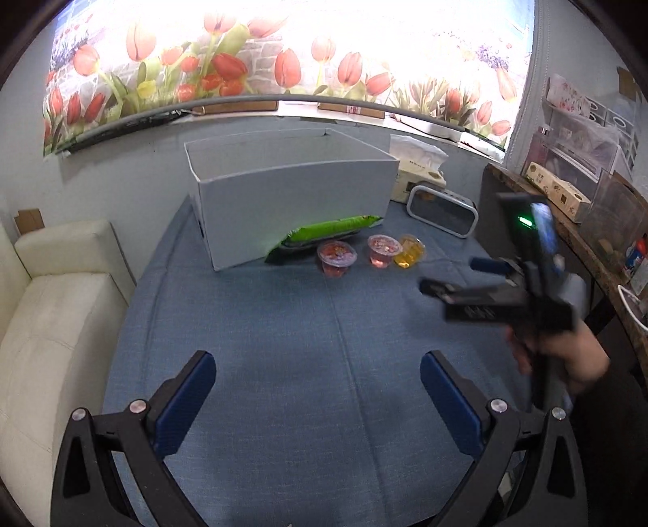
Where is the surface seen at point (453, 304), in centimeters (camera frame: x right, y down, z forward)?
(11.1, 2.0, 18.6)

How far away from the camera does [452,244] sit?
1.319 ft

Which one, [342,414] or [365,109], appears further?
[365,109]

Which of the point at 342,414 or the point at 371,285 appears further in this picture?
the point at 371,285

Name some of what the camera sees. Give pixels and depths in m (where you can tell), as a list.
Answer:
- green snack bag (328,233): 0.281 m
- white open box (292,199): 0.281 m
- blue table (304,345): 0.236 m
- white sofa (53,308)
- dark wooden shelf (564,222)
- yellow jelly cup (411,251): 0.322 m

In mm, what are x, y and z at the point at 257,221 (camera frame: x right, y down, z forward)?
(-72, -68, 277)

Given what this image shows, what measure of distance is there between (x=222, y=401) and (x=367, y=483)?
13.9cm

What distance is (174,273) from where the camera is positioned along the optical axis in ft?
0.92

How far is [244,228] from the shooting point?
27.3cm

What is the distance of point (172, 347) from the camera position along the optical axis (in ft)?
0.69

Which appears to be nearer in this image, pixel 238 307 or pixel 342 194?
pixel 238 307

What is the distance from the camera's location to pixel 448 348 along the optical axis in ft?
0.81

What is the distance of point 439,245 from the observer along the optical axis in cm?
39.5

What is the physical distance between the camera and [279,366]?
21.7 centimetres

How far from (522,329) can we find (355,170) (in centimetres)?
26.6

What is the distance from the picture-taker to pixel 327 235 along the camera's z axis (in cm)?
28.3

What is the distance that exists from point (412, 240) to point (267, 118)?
0.45 m

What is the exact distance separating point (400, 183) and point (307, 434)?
45.8cm
